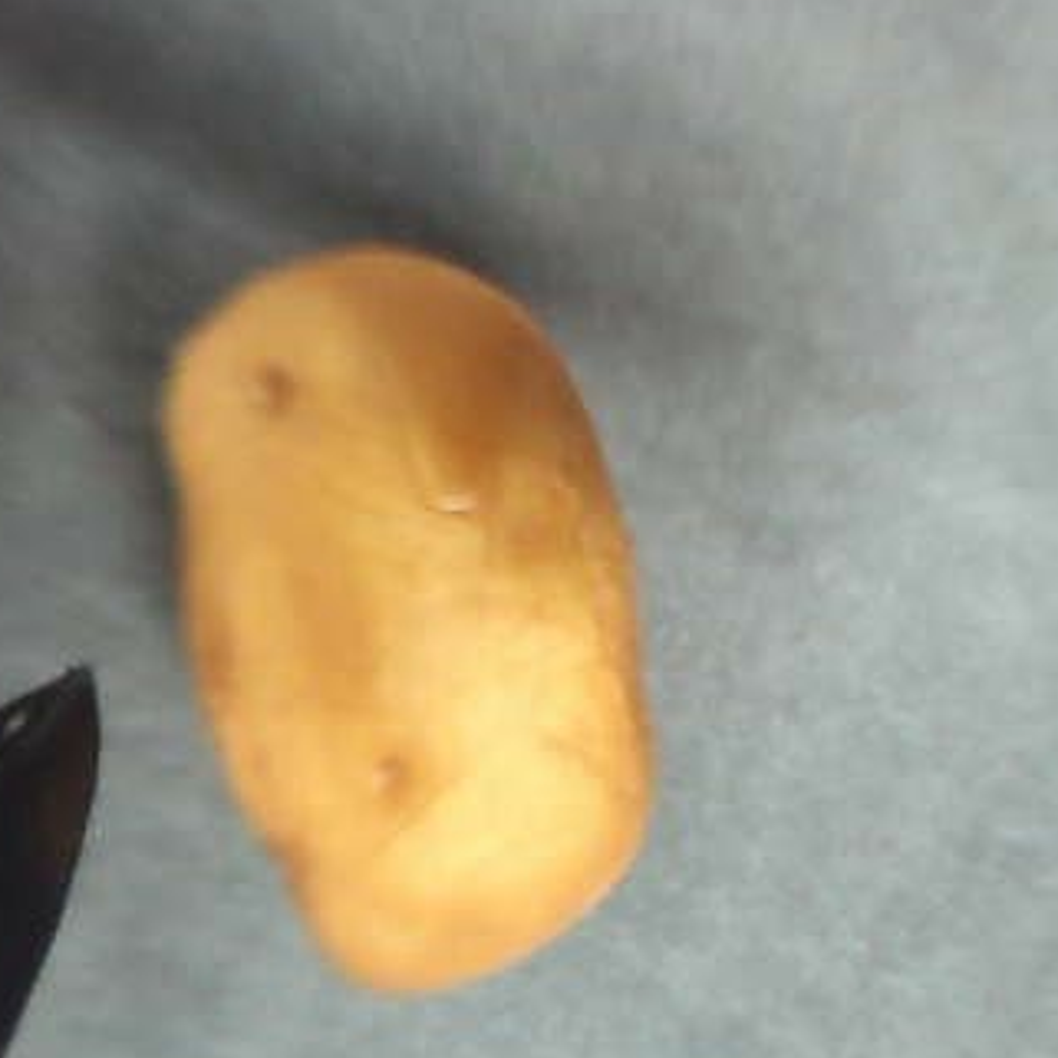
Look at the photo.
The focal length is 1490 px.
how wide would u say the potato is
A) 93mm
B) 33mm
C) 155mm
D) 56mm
D
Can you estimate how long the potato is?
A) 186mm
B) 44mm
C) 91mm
C
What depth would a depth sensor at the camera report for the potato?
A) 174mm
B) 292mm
A
